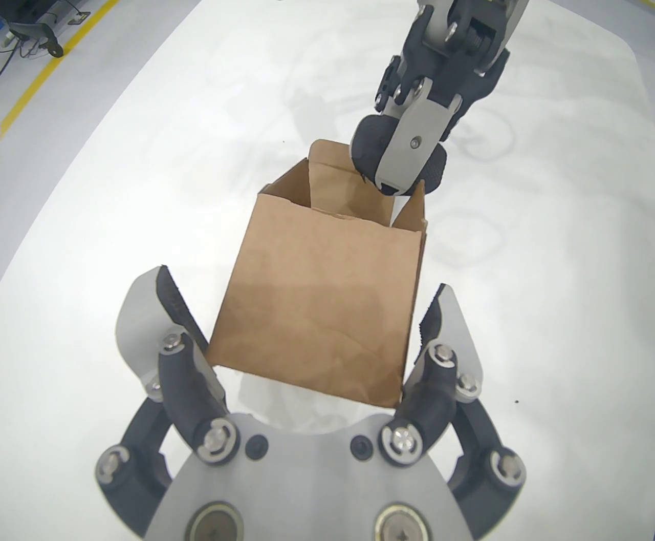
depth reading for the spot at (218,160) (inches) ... 8.4
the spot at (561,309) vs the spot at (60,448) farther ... spot at (561,309)
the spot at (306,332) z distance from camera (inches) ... 3.8
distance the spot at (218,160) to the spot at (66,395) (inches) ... 8.4
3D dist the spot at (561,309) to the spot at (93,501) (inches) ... 14.3
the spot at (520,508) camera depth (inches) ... 5.7
